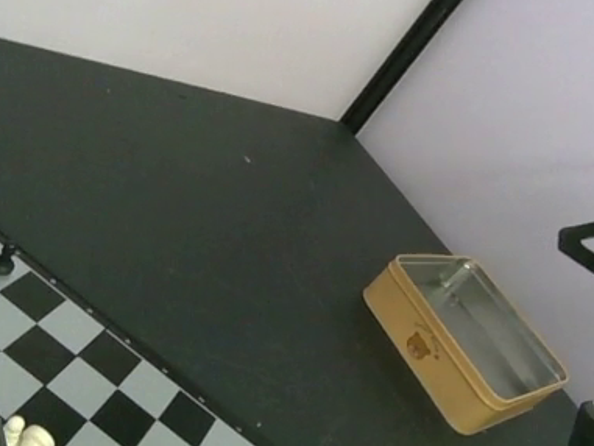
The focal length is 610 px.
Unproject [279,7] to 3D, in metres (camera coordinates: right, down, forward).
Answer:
(-0.023, -0.292, 0.831)

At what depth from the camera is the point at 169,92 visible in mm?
748

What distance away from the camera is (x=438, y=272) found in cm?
74.7

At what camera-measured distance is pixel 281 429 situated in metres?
0.453

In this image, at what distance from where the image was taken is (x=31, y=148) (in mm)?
519

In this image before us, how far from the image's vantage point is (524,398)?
1.944 feet

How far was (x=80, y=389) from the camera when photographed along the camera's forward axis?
0.360m

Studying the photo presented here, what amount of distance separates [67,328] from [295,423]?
186 mm

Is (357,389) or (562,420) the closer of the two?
(357,389)

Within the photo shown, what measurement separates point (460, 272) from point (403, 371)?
0.214m

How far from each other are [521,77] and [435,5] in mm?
185

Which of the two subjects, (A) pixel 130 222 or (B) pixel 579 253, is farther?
(A) pixel 130 222

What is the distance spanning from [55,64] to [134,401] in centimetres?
41.6

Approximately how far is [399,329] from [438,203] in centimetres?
39.9

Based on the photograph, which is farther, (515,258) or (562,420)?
(515,258)

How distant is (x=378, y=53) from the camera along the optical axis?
1.012 meters

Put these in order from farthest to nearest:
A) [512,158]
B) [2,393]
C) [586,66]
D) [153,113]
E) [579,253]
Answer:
[512,158] → [586,66] → [153,113] → [579,253] → [2,393]

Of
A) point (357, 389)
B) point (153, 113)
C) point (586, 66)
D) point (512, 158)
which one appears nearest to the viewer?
point (357, 389)

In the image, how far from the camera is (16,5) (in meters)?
0.642

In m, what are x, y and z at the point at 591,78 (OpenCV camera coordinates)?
(0.397, -0.194, 0.831)

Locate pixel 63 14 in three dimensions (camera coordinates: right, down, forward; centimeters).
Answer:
(-26.1, -23.2, 67.7)

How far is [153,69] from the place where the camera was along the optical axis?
2.629 feet

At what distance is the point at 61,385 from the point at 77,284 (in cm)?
10.1
